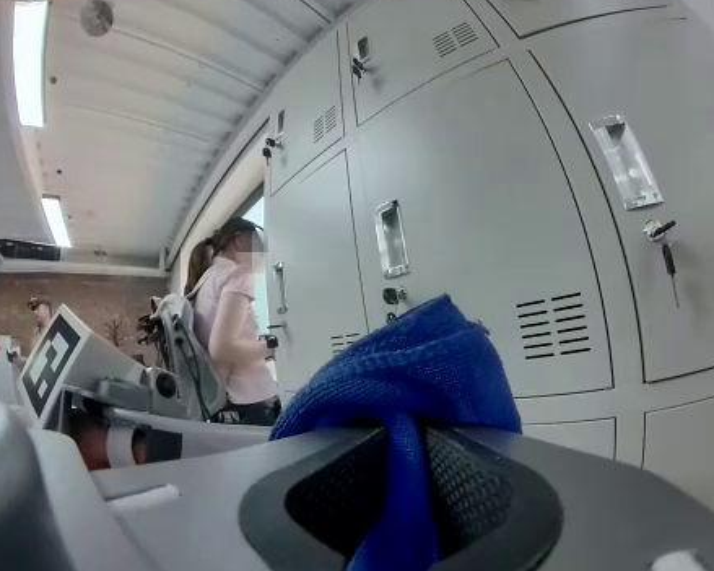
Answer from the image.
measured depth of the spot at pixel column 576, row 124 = 170 mm
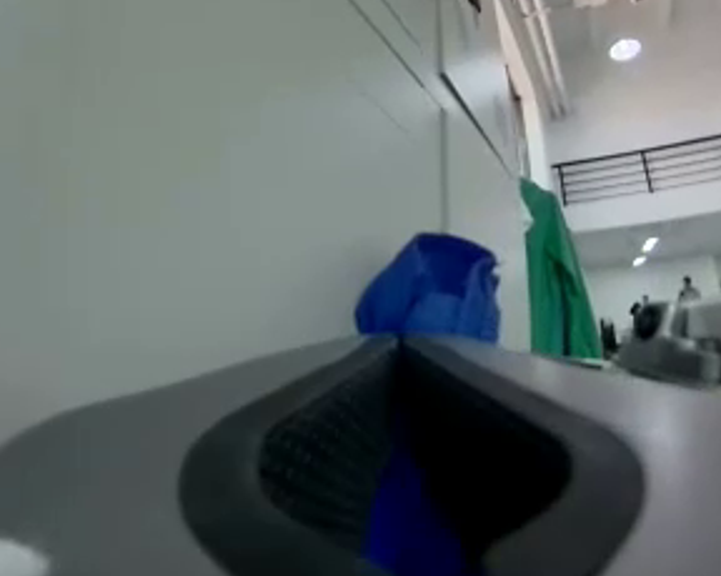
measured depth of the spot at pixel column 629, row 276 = 5637 mm
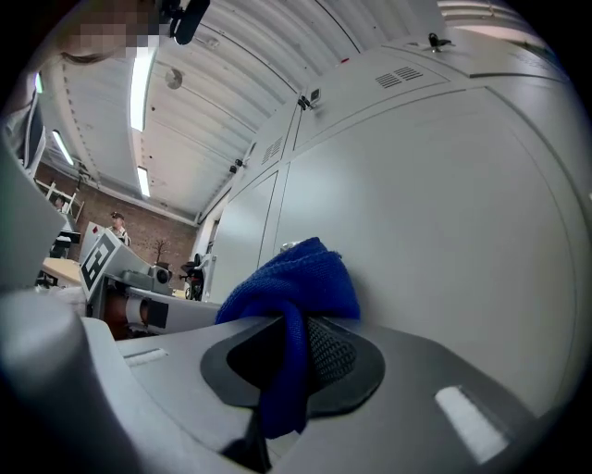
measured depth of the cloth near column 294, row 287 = 96 mm
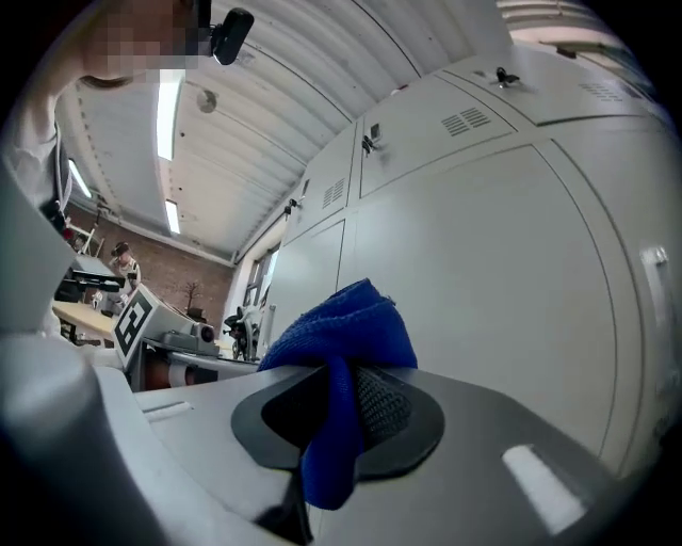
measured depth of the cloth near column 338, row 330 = 95 mm
